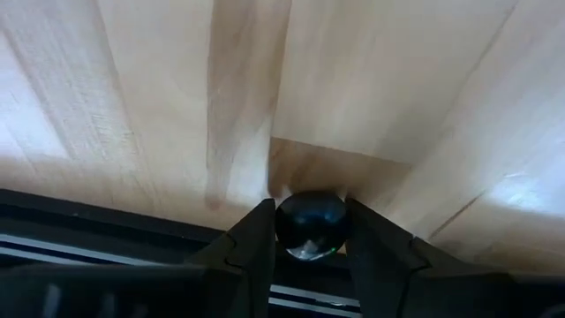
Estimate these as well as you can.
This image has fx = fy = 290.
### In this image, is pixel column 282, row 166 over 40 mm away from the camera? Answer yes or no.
Yes.

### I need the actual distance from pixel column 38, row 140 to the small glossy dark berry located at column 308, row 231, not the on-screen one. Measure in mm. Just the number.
86

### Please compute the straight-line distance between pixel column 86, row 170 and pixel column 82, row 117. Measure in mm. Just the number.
23

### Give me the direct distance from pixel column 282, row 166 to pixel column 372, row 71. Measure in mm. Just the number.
35

